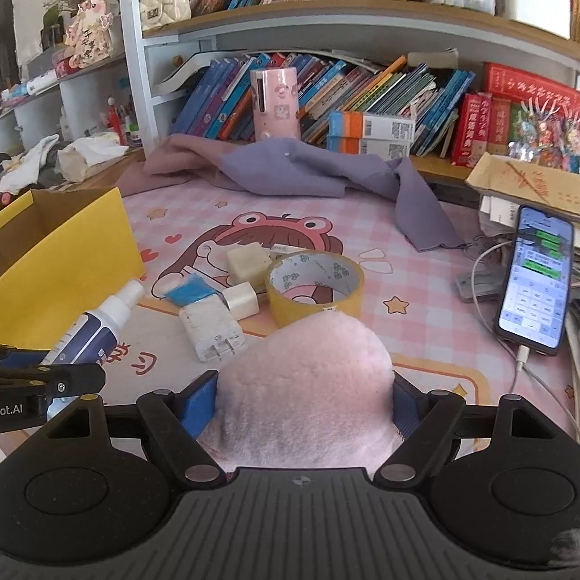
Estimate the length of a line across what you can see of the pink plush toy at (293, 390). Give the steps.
Physical size: about 6.6 cm
Edges: (217, 388), (391, 394)
Size in the image = sqrt((391 - 217)^2 + (394 - 388)^2) = 174 px
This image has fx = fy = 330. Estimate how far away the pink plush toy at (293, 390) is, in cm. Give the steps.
Depth = focal length * physical size / size in the image = 330 * 6.6 / 174 = 12.5 cm
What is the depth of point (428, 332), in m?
0.302
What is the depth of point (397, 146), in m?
0.514
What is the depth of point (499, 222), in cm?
32.0
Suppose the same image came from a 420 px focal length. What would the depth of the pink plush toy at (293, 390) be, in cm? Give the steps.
Depth = focal length * physical size / size in the image = 420 * 6.6 / 174 = 15.9 cm
